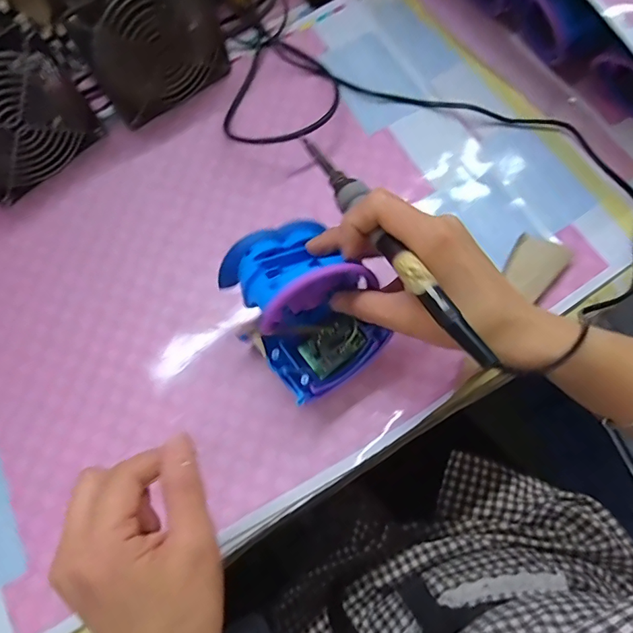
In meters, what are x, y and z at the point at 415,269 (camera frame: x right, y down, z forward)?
(0.054, -0.026, 0.251)

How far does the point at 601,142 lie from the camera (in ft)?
1.35

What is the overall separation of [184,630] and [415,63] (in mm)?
484

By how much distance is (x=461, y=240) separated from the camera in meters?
0.26

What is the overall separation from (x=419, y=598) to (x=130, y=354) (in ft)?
1.02

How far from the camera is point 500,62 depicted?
0.45m

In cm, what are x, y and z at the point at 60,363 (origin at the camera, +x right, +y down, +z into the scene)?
(-20.7, 3.8, 37.3)

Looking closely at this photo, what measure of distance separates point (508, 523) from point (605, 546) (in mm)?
82

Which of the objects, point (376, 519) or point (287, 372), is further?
point (376, 519)

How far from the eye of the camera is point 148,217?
413 mm

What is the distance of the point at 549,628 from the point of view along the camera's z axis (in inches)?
12.11

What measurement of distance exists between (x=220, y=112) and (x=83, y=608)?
0.40 metres

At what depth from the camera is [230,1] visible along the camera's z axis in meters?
0.46

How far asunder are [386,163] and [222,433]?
272mm

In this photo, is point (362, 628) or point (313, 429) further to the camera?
point (362, 628)

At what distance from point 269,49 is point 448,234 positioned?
316 millimetres

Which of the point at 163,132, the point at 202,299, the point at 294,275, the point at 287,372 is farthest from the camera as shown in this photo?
the point at 163,132

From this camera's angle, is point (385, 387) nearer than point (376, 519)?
Yes

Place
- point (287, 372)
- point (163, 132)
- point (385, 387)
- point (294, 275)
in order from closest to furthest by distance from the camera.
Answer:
point (294, 275), point (287, 372), point (385, 387), point (163, 132)

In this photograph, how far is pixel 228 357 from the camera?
0.37 metres

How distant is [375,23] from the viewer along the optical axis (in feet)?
1.55

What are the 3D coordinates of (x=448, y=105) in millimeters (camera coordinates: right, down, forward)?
(123, -196, 428)

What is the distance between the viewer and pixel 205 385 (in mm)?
364
